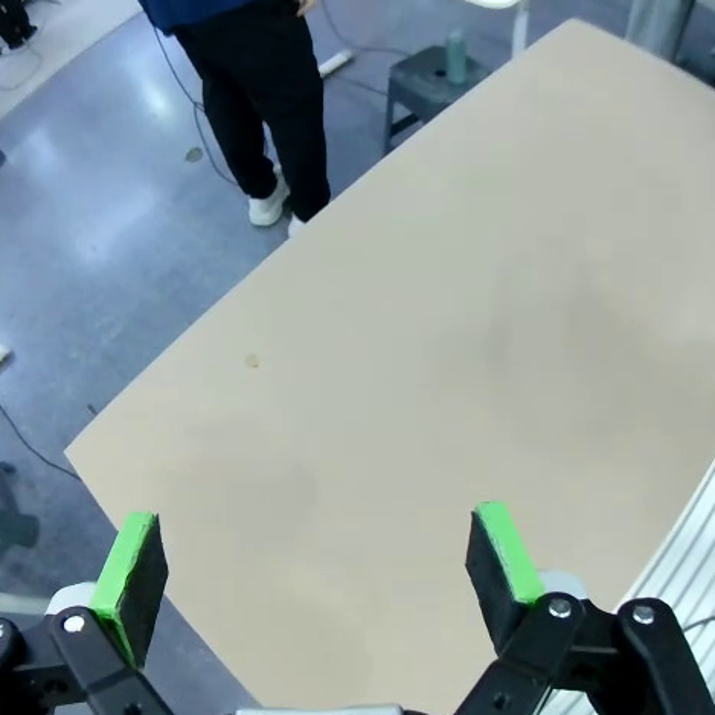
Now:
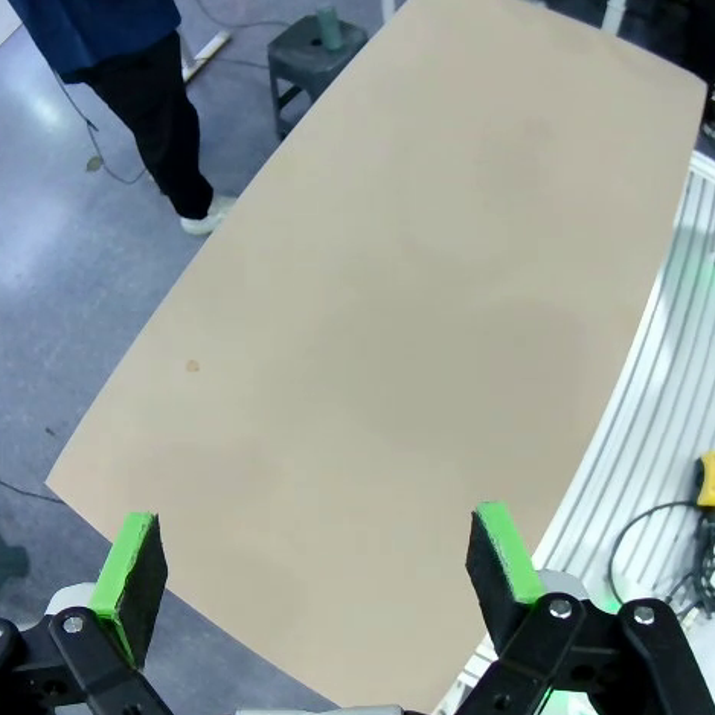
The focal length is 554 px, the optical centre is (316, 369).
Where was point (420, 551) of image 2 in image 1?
[459, 619]
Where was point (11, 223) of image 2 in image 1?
[99, 195]
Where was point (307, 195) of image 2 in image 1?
[411, 208]
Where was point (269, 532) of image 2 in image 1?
[294, 562]
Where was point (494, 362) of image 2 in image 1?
[583, 424]
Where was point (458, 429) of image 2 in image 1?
[530, 491]
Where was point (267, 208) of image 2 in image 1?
[366, 213]
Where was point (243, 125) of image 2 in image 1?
[350, 145]
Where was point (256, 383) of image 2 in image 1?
[318, 395]
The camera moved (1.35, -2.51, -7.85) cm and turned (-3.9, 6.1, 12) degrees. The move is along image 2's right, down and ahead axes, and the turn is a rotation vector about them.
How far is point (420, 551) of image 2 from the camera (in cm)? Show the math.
Same point in image 1: (459, 619)
Lens distortion: too large to triangulate
Depth by eye ≈ 62.0 cm
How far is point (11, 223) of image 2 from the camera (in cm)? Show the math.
Same point in image 1: (99, 195)
Lens distortion: too large to triangulate
Depth by eye ≈ 207.3 cm
